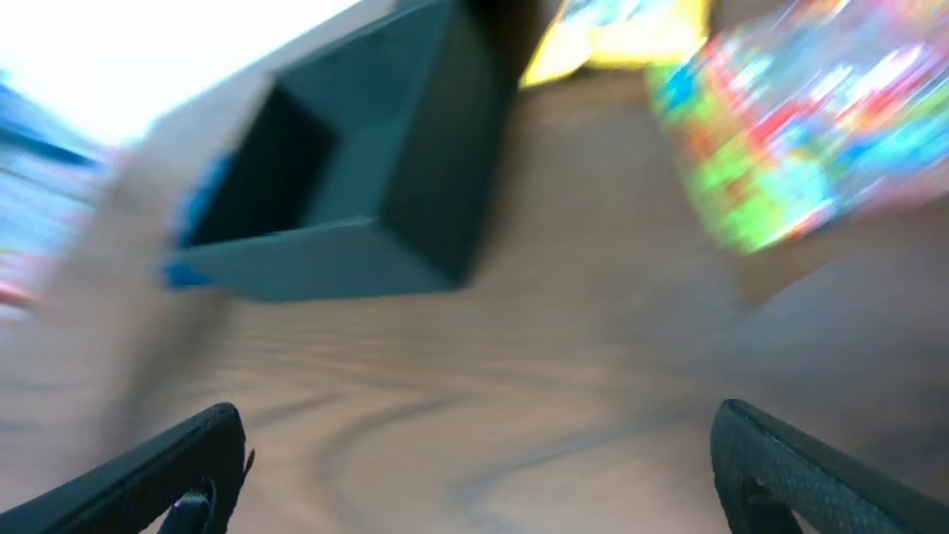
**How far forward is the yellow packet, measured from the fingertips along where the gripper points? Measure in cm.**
25.1 cm

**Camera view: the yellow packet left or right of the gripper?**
right

